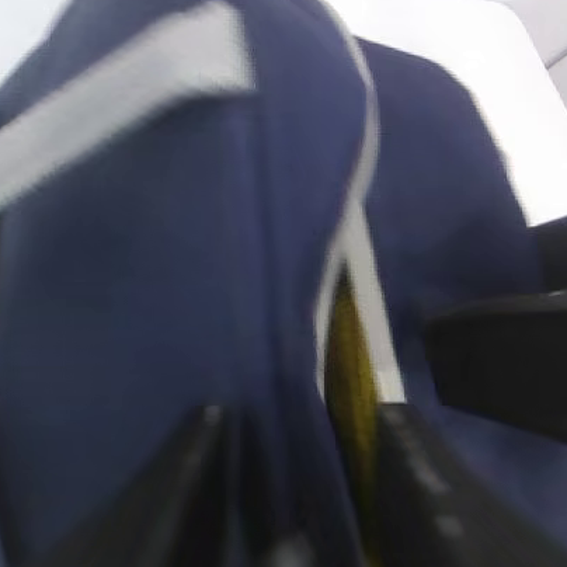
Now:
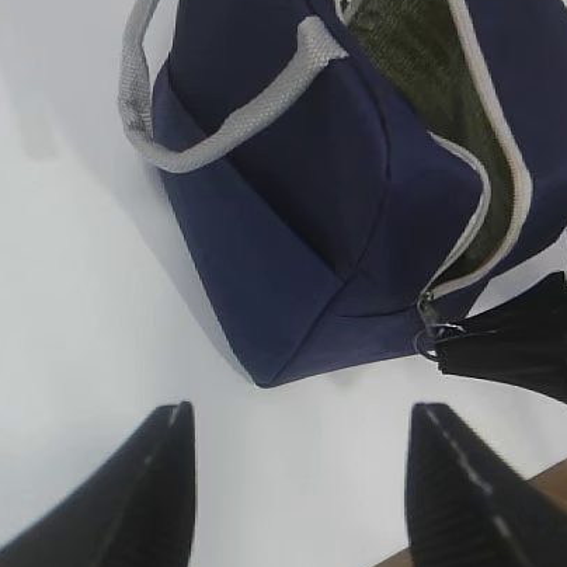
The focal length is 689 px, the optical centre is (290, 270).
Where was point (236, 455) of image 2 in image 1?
out of view
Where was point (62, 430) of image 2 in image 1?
out of view
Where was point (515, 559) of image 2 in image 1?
on the gripper
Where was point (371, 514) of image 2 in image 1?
out of view
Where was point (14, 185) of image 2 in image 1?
out of view
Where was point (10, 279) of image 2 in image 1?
out of view
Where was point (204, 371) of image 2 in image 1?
out of view
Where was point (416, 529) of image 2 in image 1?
on the gripper
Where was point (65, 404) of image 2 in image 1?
out of view
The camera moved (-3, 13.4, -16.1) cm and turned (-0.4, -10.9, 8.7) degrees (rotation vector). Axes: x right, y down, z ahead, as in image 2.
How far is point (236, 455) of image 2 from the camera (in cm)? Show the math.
Same point in image 1: out of view, so can't triangulate
Depth ~ 38.7 cm
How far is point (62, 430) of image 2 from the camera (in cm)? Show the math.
Same point in image 1: out of view, so can't triangulate
Depth ~ 36.5 cm
